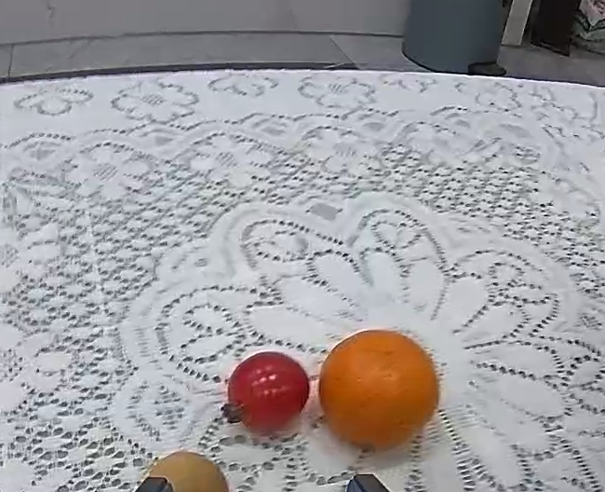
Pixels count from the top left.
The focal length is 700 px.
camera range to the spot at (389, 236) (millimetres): 388
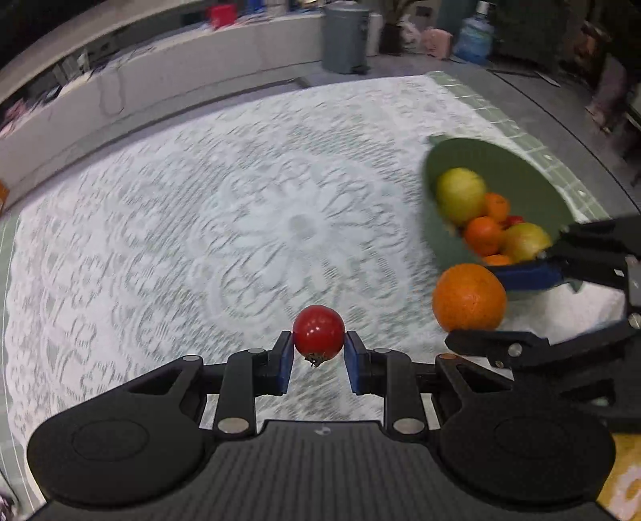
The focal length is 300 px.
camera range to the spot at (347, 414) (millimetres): 228
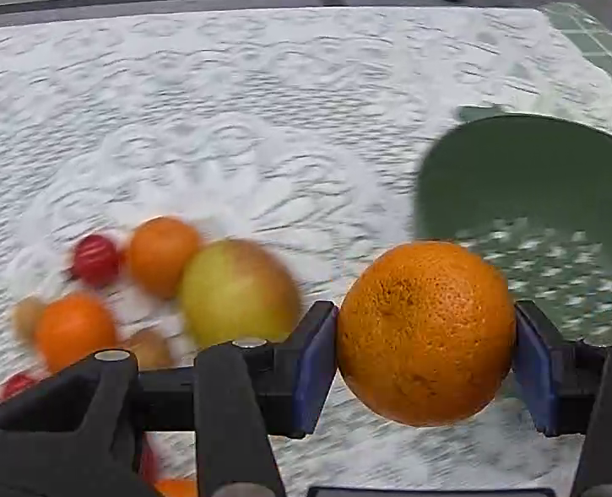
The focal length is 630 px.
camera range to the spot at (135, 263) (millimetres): 339
